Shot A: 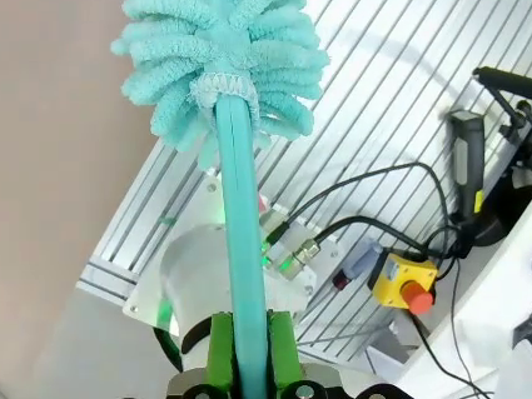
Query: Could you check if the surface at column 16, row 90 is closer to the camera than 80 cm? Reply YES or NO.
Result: YES.
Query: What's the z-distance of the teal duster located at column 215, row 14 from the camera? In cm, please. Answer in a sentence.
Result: I'd say 12.8 cm.
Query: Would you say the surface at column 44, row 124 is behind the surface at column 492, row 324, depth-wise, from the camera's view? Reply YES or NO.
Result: NO.
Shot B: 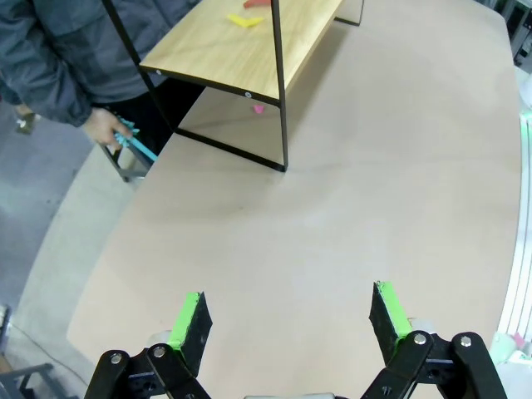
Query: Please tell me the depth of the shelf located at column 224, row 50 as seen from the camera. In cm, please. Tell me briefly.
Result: 32.7 cm from the camera.
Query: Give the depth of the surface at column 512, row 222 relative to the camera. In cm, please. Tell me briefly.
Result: About 38.2 cm from the camera.
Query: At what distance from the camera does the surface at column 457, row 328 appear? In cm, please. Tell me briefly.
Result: Looks like 33.9 cm.
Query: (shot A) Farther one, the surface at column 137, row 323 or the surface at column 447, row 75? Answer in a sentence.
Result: The surface at column 137, row 323 is farther.
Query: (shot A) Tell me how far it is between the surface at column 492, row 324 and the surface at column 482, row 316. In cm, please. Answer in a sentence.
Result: The distance is about 3.9 cm.
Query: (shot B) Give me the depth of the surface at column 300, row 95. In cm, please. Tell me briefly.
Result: About 49.3 cm.
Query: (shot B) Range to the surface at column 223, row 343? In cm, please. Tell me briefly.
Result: 36.1 cm from the camera.
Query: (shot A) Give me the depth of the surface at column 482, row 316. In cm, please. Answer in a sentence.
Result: I'd say 65.3 cm.
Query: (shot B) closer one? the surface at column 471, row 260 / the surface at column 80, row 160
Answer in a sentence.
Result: The nearer one is the surface at column 471, row 260.
